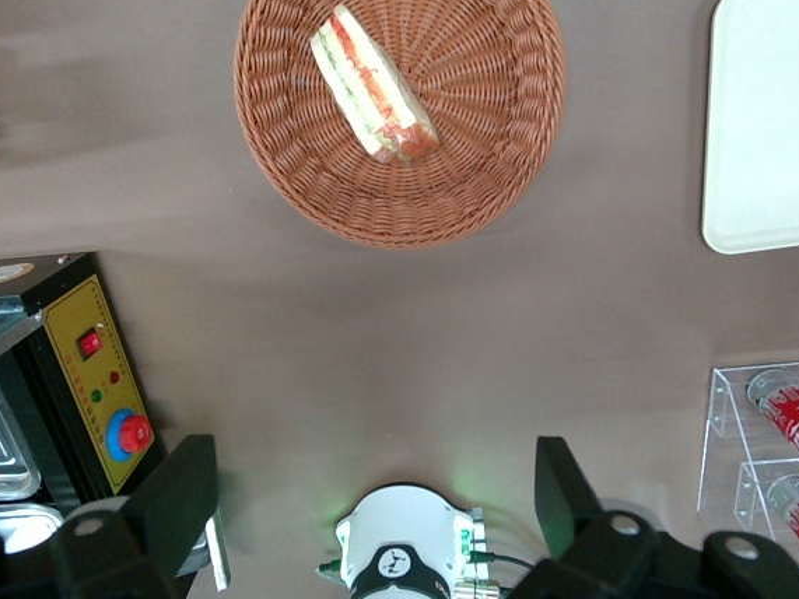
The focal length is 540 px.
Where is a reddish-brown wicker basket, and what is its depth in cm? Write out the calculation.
Pixel: (293, 164)
Endpoints: (234, 87), (564, 87)
Size in pixels = 564 - 234 = 330 px
Real size: about 29.1 cm
Depth = focal length * real size / size in pixels = 540 * 29.1 / 330 = 47.6 cm
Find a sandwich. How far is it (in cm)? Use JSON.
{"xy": [374, 84], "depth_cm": 43.3}
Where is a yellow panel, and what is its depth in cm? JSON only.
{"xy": [94, 375], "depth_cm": 59.1}
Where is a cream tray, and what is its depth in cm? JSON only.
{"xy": [794, 109], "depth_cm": 52.7}
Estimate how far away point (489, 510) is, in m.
0.741
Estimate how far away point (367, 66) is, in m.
0.441
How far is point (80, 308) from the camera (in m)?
0.574
